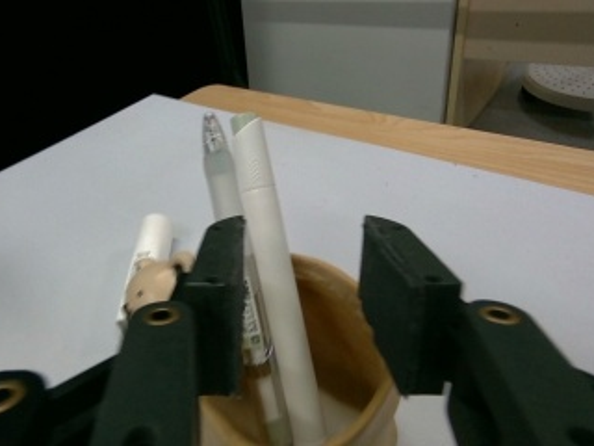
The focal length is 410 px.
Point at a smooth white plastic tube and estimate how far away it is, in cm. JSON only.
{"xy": [251, 155], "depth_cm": 14.0}
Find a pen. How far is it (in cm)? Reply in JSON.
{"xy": [262, 374], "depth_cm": 13.8}
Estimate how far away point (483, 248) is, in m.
0.243
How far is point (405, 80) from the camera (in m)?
1.377
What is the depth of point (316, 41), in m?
1.475
